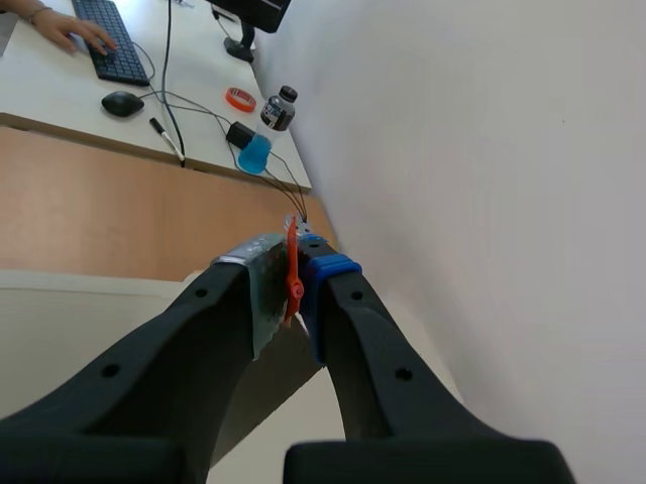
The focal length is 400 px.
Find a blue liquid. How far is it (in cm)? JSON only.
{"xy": [252, 158], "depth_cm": 95.4}
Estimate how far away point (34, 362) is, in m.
0.30
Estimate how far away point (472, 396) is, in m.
0.65
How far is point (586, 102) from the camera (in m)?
0.54
